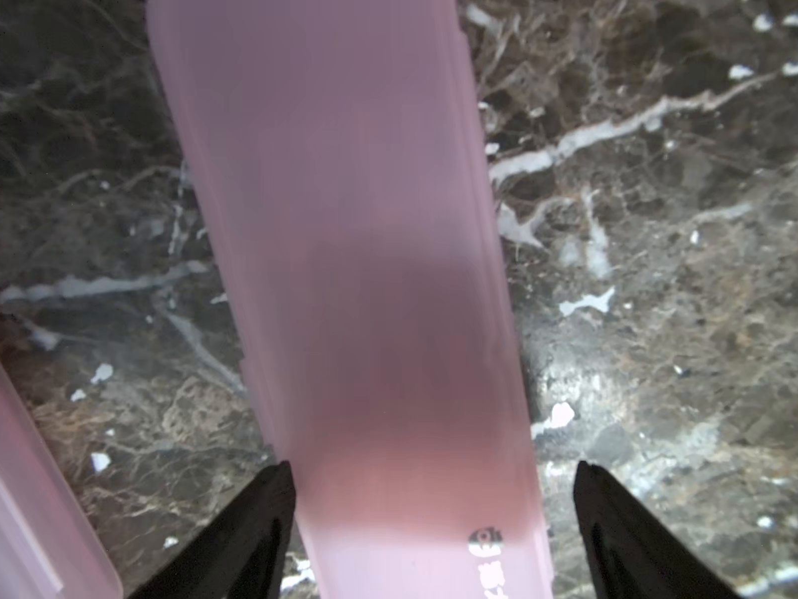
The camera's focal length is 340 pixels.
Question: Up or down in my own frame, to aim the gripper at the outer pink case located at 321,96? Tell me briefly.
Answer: The gripper should go up.

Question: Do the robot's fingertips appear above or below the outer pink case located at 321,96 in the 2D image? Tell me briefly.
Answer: In the 2D image, the robot's fingertips are below the outer pink case located at 321,96.

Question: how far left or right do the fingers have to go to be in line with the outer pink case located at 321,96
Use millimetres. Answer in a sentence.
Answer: In the left-right direction, the outer pink case located at 321,96 is displaced from the claw by 34 mm left.

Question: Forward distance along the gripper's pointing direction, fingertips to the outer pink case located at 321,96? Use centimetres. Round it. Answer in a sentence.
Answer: The along-axis distance from the fingertips to the outer pink case located at 321,96 works out to 5 cm.

